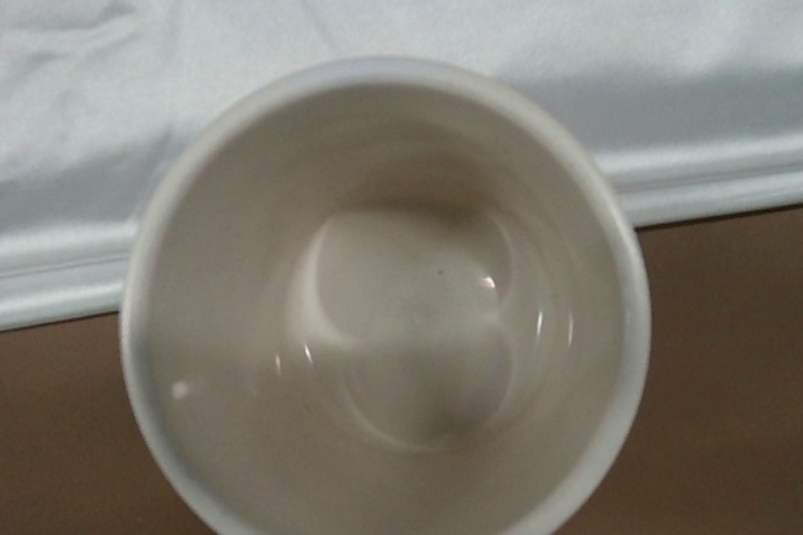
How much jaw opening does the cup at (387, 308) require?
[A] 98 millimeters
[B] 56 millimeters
A
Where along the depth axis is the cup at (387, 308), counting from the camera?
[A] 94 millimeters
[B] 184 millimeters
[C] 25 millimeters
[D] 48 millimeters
B
